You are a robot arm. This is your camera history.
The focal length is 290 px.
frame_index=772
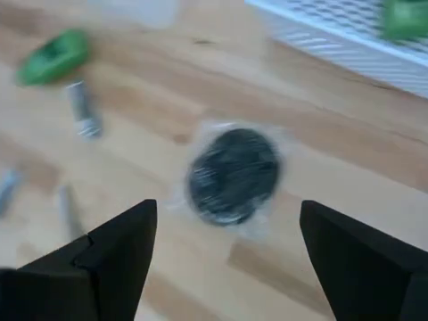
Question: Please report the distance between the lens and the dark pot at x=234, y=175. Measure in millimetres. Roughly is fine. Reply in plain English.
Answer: Seen from the camera, the dark pot at x=234, y=175 lies at a depth of 276 mm.

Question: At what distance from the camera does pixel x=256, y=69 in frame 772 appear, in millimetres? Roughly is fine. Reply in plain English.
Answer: The camera is separated from pixel x=256, y=69 in frame 772 by 272 mm.

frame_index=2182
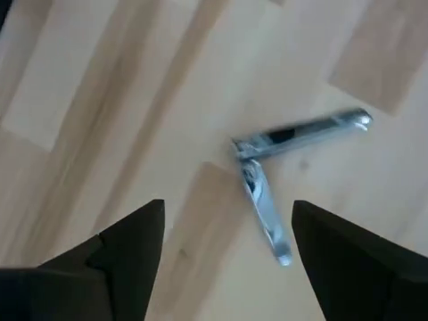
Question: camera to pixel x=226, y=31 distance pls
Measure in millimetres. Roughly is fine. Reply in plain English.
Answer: The distance between the camera and pixel x=226, y=31 comes out to 173 mm.

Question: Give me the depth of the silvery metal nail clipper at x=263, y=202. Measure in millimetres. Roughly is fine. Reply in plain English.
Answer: The silvery metal nail clipper at x=263, y=202 lies at roughly 181 mm from the camera.

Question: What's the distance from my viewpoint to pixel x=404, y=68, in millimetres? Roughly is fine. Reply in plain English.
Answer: The camera sees pixel x=404, y=68 at a depth of 179 mm.

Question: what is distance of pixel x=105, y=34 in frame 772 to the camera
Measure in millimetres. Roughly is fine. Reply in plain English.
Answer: The distance between the camera and pixel x=105, y=34 in frame 772 comes out to 327 mm.

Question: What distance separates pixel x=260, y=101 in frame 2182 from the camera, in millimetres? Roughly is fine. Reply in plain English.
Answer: The image puts pixel x=260, y=101 in frame 2182 at a depth of 178 mm.

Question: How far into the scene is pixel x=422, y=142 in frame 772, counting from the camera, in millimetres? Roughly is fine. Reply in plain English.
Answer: Along the camera's viewing axis, pixel x=422, y=142 in frame 772 is 230 mm out.

